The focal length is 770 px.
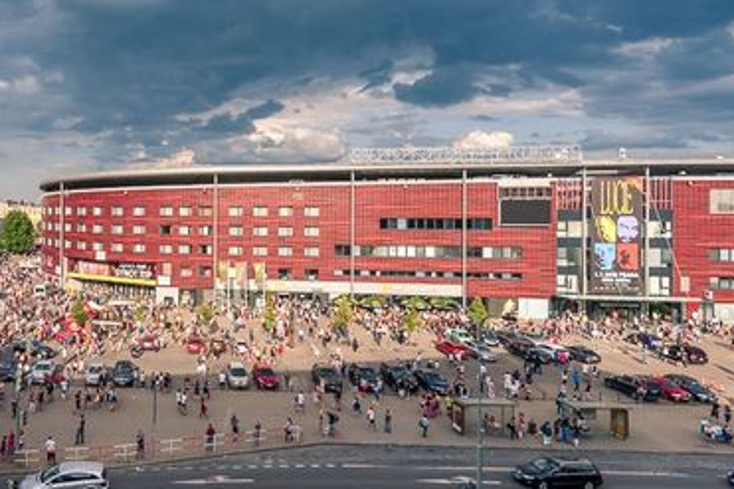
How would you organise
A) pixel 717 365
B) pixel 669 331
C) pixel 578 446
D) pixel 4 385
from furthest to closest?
pixel 669 331, pixel 717 365, pixel 4 385, pixel 578 446

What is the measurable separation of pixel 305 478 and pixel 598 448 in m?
16.6

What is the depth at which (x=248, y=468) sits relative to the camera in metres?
35.2

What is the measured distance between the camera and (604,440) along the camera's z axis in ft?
139

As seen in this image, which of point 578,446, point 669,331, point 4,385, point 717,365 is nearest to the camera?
point 578,446

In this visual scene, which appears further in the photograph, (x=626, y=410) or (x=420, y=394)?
(x=420, y=394)

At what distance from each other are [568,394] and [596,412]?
315 inches

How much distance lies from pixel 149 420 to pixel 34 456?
8672 mm

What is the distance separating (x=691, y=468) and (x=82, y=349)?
154 ft

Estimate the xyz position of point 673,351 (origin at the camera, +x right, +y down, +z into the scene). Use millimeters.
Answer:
(26141, 9237, 66906)

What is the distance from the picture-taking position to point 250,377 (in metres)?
54.7

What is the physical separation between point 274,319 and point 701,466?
46362 millimetres

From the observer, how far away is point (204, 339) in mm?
68632

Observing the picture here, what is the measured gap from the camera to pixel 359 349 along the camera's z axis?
68642 mm

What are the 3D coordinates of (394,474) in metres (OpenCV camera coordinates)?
(1.22, 10.49, 34.79)

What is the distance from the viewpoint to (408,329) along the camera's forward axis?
7643 cm

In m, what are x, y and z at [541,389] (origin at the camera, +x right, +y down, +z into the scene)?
(12.34, 10.37, 55.18)

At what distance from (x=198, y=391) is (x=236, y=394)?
2.66 metres

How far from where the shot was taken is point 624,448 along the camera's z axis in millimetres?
40765

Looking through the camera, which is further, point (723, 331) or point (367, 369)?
point (723, 331)

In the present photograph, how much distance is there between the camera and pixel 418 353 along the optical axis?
6766 cm

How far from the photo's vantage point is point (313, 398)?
163ft
